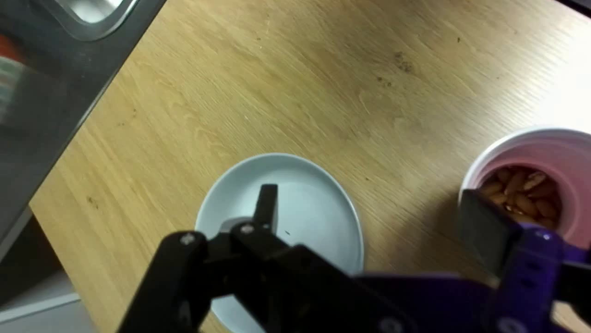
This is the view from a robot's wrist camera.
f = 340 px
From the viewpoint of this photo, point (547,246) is 11 cm away.
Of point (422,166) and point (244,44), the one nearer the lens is point (422,166).
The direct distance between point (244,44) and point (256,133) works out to 12 cm.
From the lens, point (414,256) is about 32 cm away.
